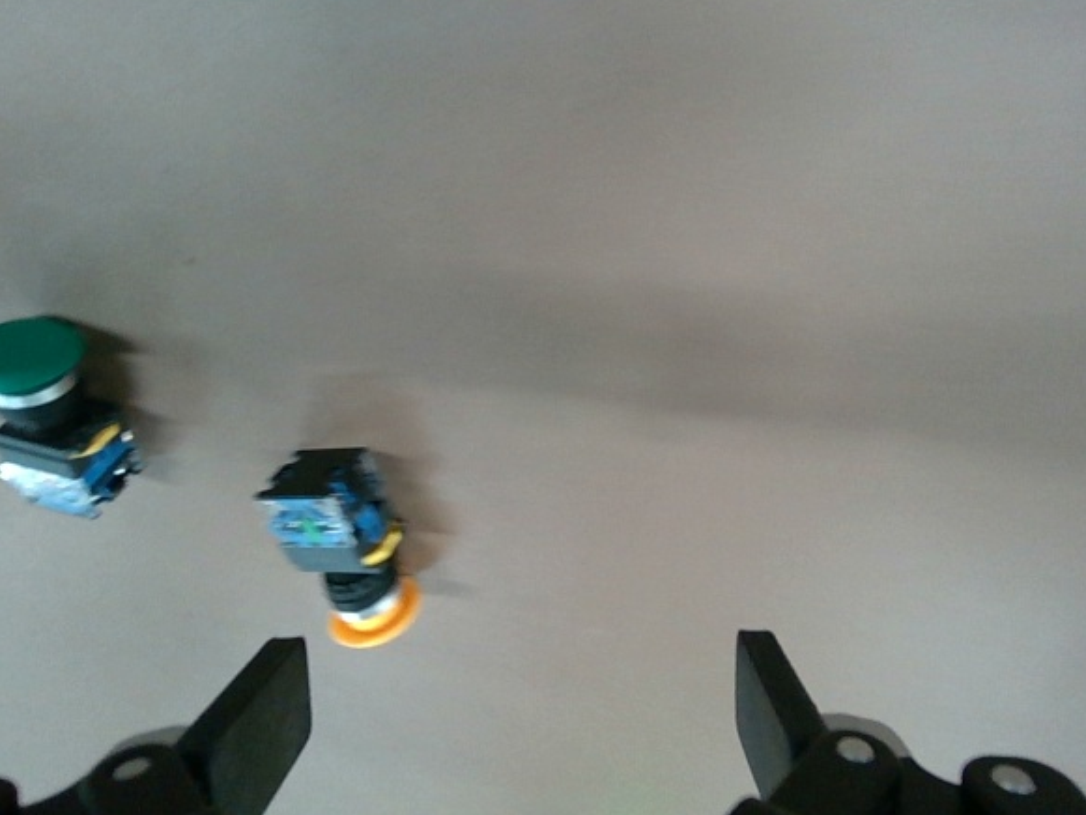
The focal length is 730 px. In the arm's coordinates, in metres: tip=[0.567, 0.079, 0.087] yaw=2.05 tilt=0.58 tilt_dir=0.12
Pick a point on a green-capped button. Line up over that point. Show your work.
Green-capped button: pixel (19, 357)
Spot straight below the gripper: (602, 400)
Gap right in the picture ≈ -0.210 m
Gap up in the picture ≈ 0.004 m
Picture right, in the arm's axes = (cos(yaw), sin(yaw)) = (cos(2.05), sin(2.05)) = (-0.461, 0.887)
Picture up, in the arm's axes = (-sin(yaw), cos(yaw)) = (-0.887, -0.461)
Move = gap right × picture right + gap up × picture up = -0.210 × (-0.461, 0.887) + 0.004 × (-0.887, -0.461) = (0.093, -0.188) m
Target = tip + move = (0.567, 0.079) + (0.093, -0.188) = (0.660, -0.109) m
Length of the move = √(0.093² + (-0.188)²) = 0.210 m
Lined up already (within 0.02 m)? 0.210 ≥ 0.02, so no
